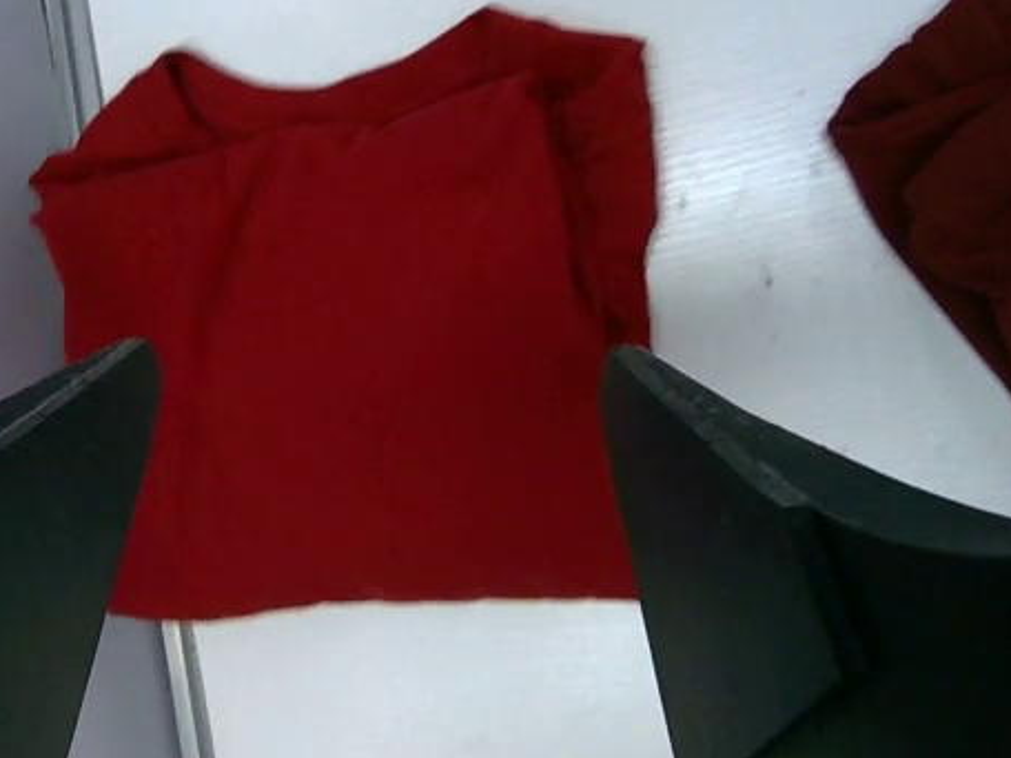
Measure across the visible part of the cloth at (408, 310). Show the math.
Real size: about 25.7 cm
Edges: (65, 327), (645, 299)
Size in the image = sqrt((645 - 65)^2 + (327 - 299)^2) = 581 px
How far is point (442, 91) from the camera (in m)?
0.352
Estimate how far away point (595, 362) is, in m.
0.322
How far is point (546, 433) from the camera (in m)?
0.330
